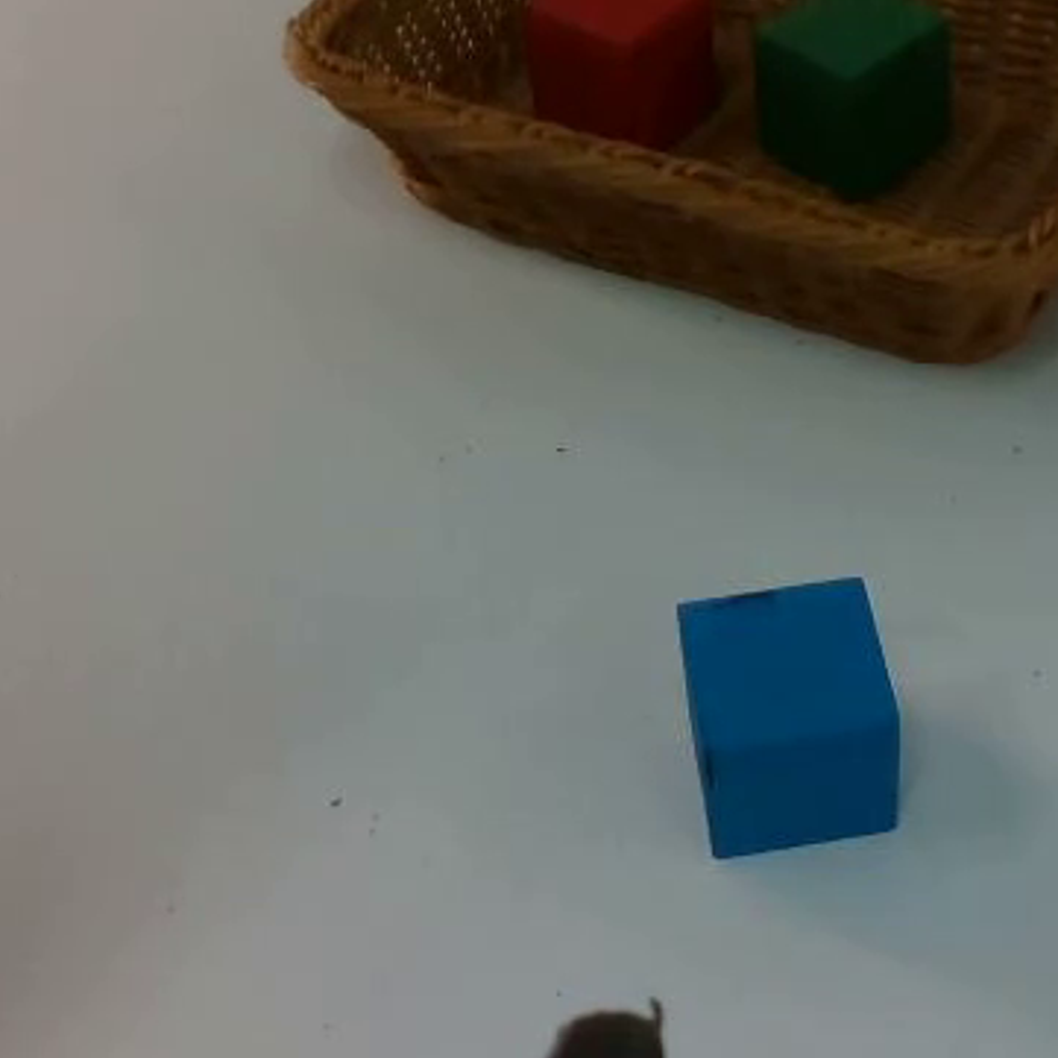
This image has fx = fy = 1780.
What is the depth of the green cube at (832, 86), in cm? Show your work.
Actual span ≈ 6.8 cm
Edges: (757, 86), (951, 86)
Span in pixels = 951 - 757 = 194 px
Depth = focal length × actual span / span in pixels = 1780 × 6.8 / 194 = 62.4 cm
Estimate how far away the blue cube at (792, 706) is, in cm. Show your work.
Actual span ≈ 6.6 cm
Edges: (773, 591), (815, 839)
Span in pixels = √((815 - 773)² + (839 - 591)²) = 252 px
Depth = focal length × actual span / span in pixels = 1780 × 6.6 / 252 = 46.6 cm
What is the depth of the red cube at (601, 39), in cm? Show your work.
Actual span ≈ 6.8 cm
Edges: (529, 23), (715, 64)
Span in pixels = √((715 - 529)² + (64 - 23)²) = 190 px
Depth = focal length × actual span / span in pixels = 1780 × 6.8 / 190 = 63.7 cm
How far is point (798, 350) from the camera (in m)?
0.600
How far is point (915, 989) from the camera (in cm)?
43.9
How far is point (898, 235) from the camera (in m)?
0.534
